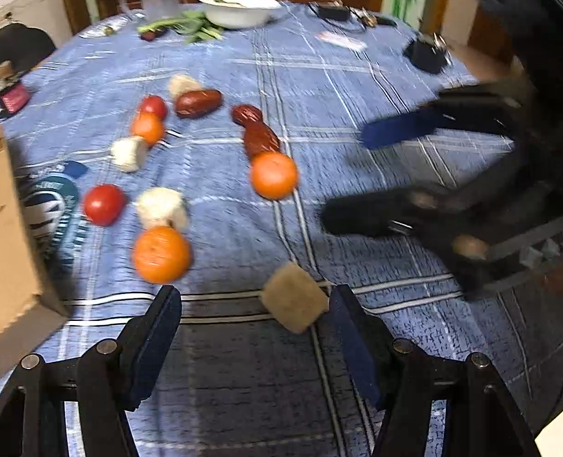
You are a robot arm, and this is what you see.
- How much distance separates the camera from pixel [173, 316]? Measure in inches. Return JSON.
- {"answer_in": 4.0}
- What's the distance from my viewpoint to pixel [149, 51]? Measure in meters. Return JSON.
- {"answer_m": 0.352}
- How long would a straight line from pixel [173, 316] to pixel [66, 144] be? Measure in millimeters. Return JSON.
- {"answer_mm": 256}
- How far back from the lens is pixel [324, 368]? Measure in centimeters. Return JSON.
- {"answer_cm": 14.0}
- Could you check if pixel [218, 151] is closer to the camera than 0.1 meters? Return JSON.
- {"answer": false}
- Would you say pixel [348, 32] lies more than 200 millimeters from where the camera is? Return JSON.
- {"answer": true}
